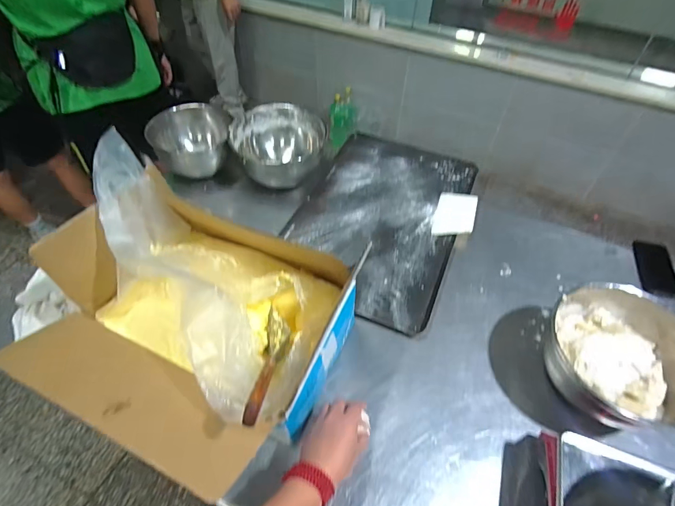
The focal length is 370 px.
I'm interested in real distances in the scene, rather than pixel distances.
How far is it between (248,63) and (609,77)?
1.992 metres

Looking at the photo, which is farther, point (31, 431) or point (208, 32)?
point (208, 32)

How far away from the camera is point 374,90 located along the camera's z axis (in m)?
2.266

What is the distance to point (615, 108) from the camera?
5.600 ft

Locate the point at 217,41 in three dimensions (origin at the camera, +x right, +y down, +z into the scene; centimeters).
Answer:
(-69.0, -121.2, 218.1)

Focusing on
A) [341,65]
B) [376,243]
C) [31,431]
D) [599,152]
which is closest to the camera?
[376,243]

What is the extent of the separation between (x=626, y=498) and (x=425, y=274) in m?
0.488

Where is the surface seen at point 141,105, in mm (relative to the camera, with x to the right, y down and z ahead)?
(-660, -495, 1278)

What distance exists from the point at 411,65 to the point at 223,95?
3.831 ft

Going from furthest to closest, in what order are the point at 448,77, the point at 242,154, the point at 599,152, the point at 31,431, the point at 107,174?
the point at 448,77
the point at 599,152
the point at 31,431
the point at 242,154
the point at 107,174

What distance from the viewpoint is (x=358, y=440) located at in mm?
543

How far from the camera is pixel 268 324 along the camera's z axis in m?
0.645

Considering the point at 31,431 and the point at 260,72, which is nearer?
the point at 31,431

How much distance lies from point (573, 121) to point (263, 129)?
1620 millimetres

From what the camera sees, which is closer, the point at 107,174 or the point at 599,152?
the point at 107,174

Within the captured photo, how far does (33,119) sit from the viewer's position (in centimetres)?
157.0

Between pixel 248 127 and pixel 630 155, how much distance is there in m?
1.815

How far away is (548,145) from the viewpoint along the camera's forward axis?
76.87 inches

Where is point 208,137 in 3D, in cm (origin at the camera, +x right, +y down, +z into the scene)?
(-36.7, -32.8, 107.4)

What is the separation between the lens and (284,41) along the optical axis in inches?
91.45

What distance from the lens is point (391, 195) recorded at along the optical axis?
0.999m

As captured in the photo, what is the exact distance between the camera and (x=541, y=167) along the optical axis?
201.6 centimetres

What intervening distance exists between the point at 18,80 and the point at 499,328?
1.852m
